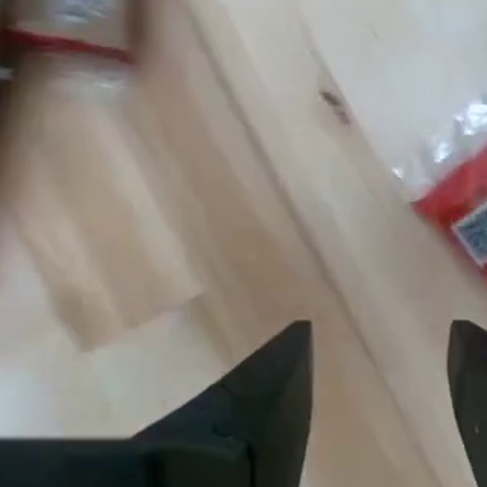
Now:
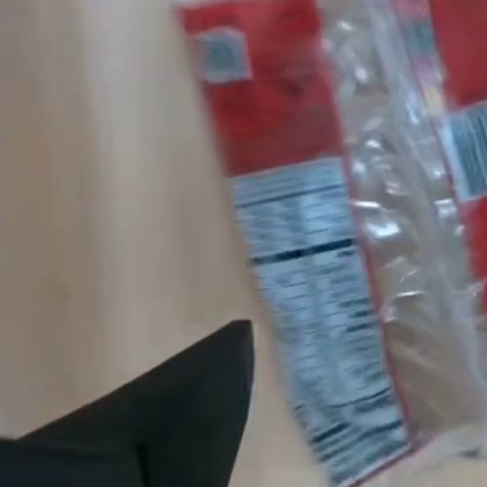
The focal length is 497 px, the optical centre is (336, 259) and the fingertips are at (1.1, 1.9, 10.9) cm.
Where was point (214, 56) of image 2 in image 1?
[481, 238]
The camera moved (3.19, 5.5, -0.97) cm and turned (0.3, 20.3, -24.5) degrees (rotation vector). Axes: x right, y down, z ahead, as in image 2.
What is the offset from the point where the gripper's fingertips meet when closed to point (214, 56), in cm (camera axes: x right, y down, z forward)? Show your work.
In image 1: (481, 238)
Lens distortion: small
Without the rotation = (481, 238) rotated by (-0.3, -20.3, 24.5) degrees = (301, 264)
Disparity in y = 264 - 56 = 208 px
Pixels from centre = 264 - 259 = 5 px
Depth = (focal length * move down - pixels from centre * move ahead) / disparity = (497 * 5.5 - 5 * (-0.97)) / 208 = (2733.5 - (-4.85)) / 208 = 2738.35 / 208 = 13.2 cm
Right of the camera = (x - centre x) * depth / focal length = (214 - 336) * 13.2 / 497 = -3.2 cm
Down from the camera = (y - centre y) * depth / focal length = (56 - 259) * 13.2 / 497 = -5.4 cm
Offset = (right, down, depth) - fingertips = (-3.2, -5.4, 13.2) - (1.1, 1.9, 10.9) = (-4.3, -7.3, 2.3) cm
If I closed now, would that point be between the fingertips? no
